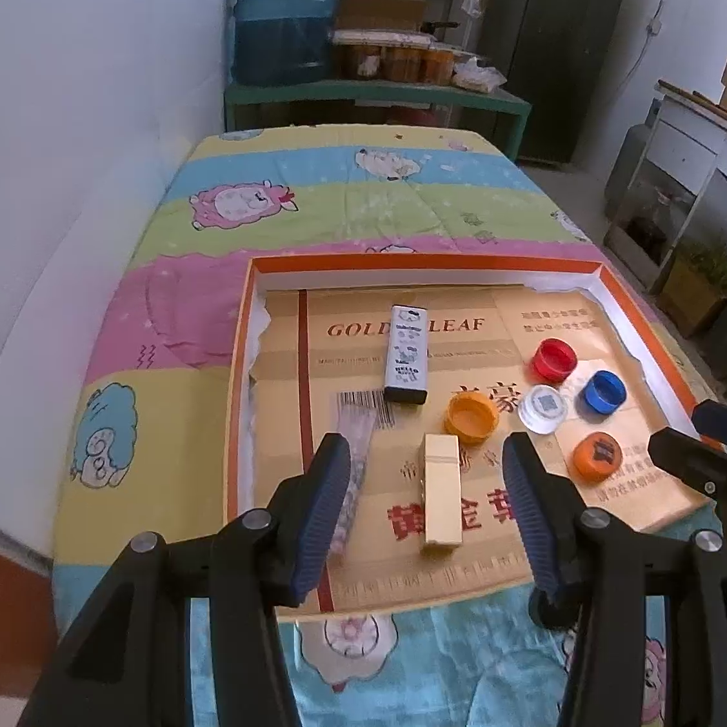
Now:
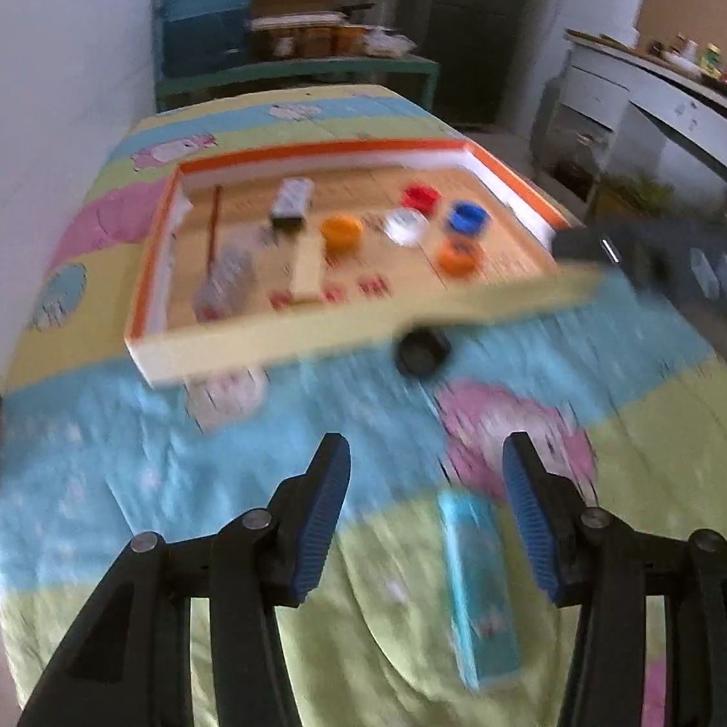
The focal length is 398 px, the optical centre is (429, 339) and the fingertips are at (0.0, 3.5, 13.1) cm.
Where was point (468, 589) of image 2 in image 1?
out of view
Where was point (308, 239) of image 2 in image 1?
[436, 435]
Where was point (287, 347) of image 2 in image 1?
[419, 600]
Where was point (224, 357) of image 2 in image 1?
[345, 606]
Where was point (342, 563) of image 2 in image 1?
out of view
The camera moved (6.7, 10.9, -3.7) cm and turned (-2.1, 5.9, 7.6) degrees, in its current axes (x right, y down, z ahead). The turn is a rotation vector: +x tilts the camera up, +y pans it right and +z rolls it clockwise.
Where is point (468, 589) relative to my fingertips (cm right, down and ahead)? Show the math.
Match in image 1: out of view, so can't triangulate
Depth ~ 12.6 cm
Right of the camera ~ 1.5 cm
Down from the camera ~ 9.2 cm
From the fingertips = (right, down, depth) - fingertips = (1.5, 9.2, 12.6) - (0.0, 3.5, 13.1) = (1.5, 5.7, -0.5) cm
If I closed now, would that point be between the fingertips? no
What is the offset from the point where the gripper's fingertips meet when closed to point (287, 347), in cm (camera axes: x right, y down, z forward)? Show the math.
Match in image 1: (419, 600)
Lens distortion: too large to triangulate
Depth ~ 18.8 cm
Right of the camera ~ -7.0 cm
Down from the camera ~ 0.4 cm
From the fingertips = (right, down, depth) - fingertips = (-7.0, 0.4, 18.8) - (0.0, 3.5, 13.1) = (-7.0, -3.1, 5.7) cm
If I closed now, would that point be between the fingertips? no
